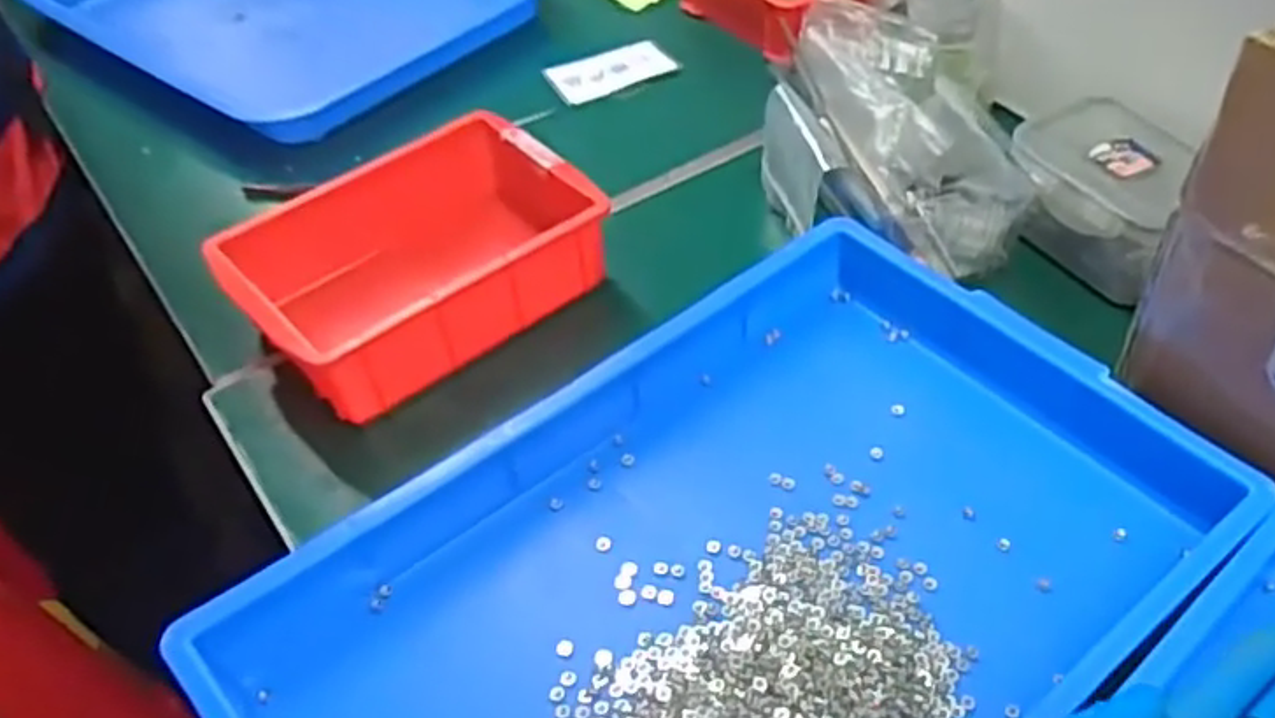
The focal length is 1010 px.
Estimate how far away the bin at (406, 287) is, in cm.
60.5
